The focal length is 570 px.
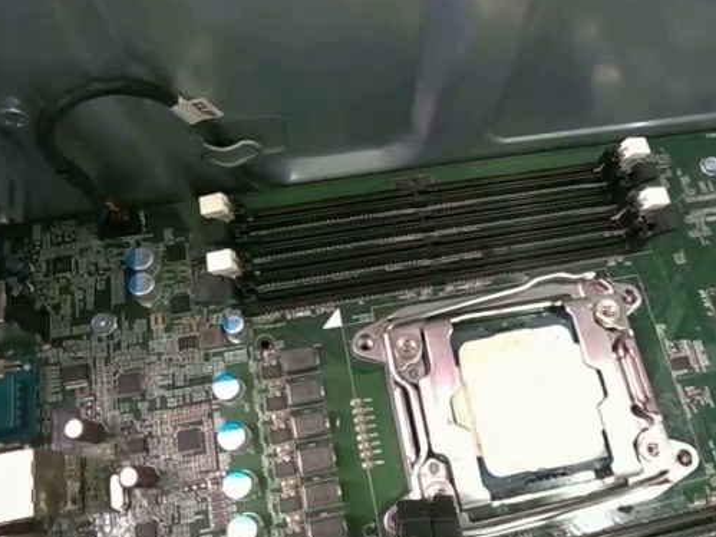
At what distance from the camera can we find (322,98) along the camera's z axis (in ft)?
0.58

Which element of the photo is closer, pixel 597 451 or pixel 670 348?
pixel 597 451

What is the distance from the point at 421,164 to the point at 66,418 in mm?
145

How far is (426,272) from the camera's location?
193 mm

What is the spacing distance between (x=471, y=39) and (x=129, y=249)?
12.8cm

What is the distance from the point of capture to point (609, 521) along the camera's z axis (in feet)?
0.54

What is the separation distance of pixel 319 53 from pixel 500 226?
0.09m

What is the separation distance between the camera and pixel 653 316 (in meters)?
0.19

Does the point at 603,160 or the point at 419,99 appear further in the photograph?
the point at 603,160

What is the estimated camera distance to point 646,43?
17.2cm

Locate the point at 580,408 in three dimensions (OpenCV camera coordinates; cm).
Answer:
(7.0, 4.4, 17.2)

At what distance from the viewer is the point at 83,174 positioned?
0.17 metres

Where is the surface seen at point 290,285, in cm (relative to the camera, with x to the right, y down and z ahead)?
(-2.2, 0.6, 19.3)

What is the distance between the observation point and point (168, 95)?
0.529 ft

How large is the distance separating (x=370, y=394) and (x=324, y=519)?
40 millimetres

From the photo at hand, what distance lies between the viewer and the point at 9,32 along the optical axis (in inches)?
5.25

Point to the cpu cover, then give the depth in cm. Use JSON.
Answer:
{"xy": [636, 388], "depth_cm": 17.7}
